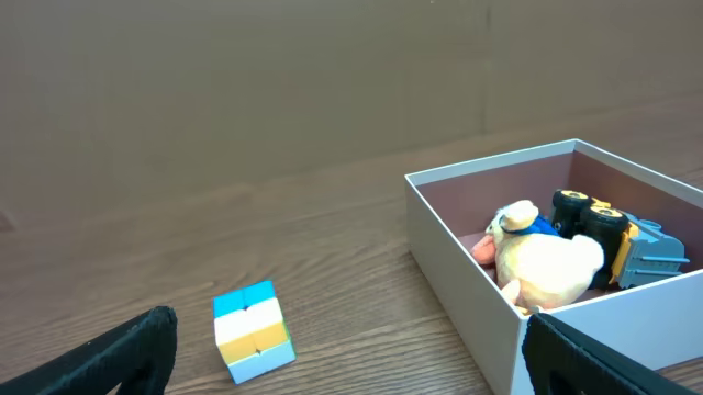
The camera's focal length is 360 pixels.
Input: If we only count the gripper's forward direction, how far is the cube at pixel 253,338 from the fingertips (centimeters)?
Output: About 11.7 cm.
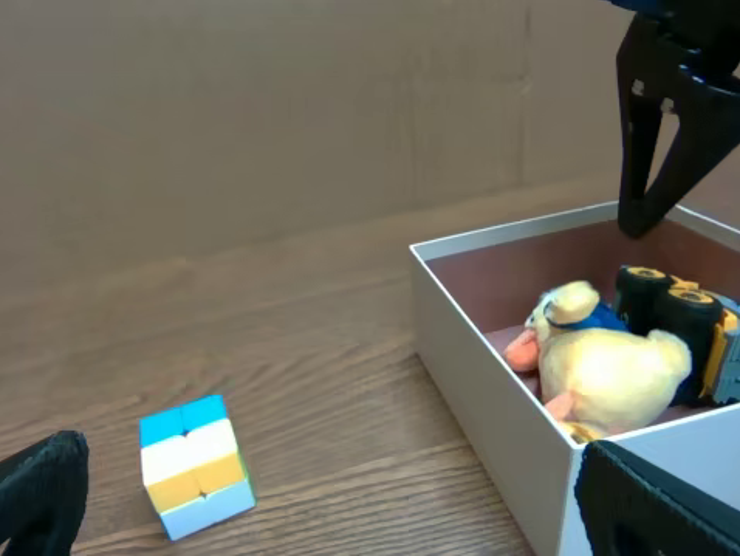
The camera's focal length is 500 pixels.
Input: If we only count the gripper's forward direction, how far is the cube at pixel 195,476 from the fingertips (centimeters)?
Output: About 11.7 cm.
